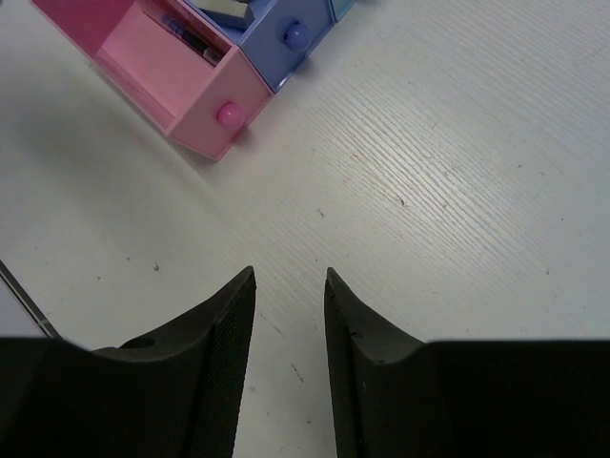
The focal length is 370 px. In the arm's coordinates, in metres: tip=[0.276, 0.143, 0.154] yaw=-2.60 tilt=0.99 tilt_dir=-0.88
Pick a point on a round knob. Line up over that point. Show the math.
Round knob: at (297, 38)
Going straight down, the gripper lands at: (338, 271)
Gap right in the picture ≈ -0.022 m
Gap up in the picture ≈ 0.164 m
Picture right, in the arm's axes = (cos(yaw), sin(yaw)) = (cos(-2.60), sin(-2.60)) = (-0.857, -0.516)
Picture up, in the arm's axes = (-sin(yaw), cos(yaw)) = (0.516, -0.857)
Move = gap right × picture right + gap up × picture up = -0.022 × (-0.857, -0.516) + 0.164 × (0.516, -0.857) = (0.103, -0.129) m
Goal = tip + move = (0.276, 0.143) + (0.103, -0.129) = (0.379, 0.014) m
Distance to move = √(0.103² + (-0.129)²) = 0.165 m
Lined up before the move (within 0.02 m)? 0.165 ≥ 0.02, so no
